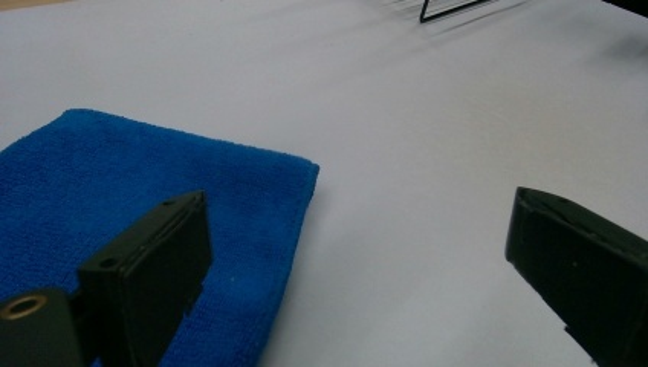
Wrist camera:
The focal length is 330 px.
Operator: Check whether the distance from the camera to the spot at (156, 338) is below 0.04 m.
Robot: No
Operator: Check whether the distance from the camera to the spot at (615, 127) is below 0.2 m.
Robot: No
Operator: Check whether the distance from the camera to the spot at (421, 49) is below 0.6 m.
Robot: Yes
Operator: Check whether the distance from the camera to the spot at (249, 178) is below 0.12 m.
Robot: No
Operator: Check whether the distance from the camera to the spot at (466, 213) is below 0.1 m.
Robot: No
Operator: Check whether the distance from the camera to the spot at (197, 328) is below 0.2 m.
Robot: Yes
